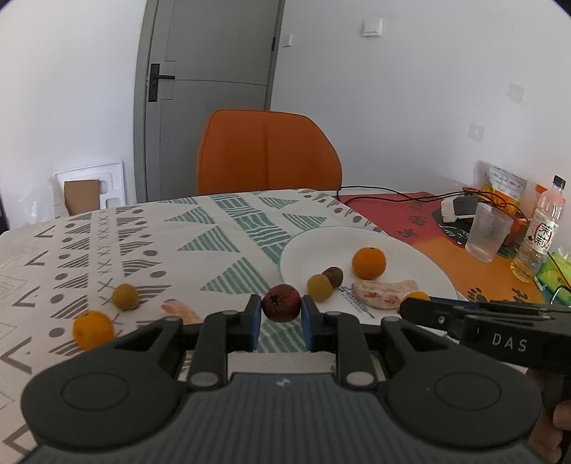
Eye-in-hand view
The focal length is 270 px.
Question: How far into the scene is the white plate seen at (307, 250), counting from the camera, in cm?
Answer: I'd estimate 31.3 centimetres.

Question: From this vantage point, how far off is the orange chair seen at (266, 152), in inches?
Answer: 31.3 inches.

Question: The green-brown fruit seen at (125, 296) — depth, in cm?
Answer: About 21.6 centimetres.

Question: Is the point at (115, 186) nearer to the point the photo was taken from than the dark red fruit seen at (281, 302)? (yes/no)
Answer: no

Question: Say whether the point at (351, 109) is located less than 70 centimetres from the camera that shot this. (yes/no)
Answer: no

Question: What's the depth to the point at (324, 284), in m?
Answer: The point at (324, 284) sits about 0.263 metres away.

